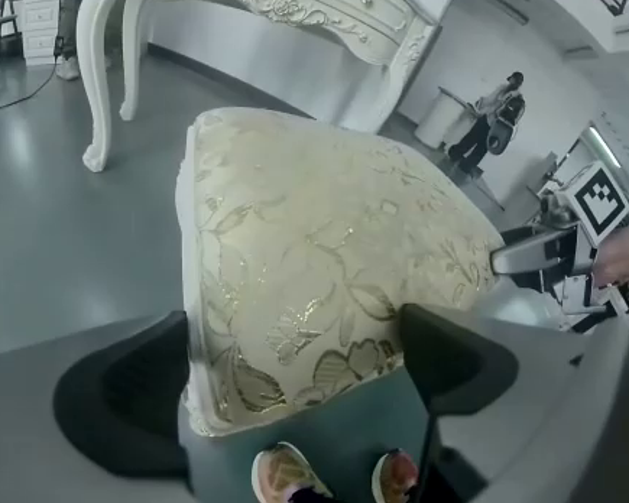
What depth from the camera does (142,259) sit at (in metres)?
0.461

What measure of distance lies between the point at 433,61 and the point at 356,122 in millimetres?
2793

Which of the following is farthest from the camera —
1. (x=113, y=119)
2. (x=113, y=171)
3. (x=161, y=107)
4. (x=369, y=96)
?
(x=369, y=96)

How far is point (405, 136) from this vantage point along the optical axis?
2509 mm

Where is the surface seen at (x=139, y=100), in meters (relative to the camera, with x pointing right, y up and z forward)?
(-0.939, 0.776, 0.769)

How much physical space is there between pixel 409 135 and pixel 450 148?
797mm

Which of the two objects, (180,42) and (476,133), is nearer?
(180,42)

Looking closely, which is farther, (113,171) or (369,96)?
(369,96)

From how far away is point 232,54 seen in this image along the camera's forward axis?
1.077 metres

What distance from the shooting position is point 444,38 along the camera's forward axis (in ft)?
6.576

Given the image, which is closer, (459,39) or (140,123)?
(140,123)

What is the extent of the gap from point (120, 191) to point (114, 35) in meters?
1.494

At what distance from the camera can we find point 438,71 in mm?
2377

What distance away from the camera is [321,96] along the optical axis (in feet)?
3.641

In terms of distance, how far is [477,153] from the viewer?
262.0 cm

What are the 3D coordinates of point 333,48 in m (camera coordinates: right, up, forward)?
(0.138, 1.120, 0.901)

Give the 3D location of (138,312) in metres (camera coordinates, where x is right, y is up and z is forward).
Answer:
(-0.383, -0.155, 0.402)

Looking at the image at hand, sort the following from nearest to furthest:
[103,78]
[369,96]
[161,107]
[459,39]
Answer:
1. [103,78]
2. [161,107]
3. [369,96]
4. [459,39]

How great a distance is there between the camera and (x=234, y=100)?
3.815 feet

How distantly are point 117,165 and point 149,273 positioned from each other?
451 millimetres

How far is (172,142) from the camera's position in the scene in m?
0.717

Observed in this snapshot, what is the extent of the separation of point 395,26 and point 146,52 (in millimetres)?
2304

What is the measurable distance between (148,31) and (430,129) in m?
3.464
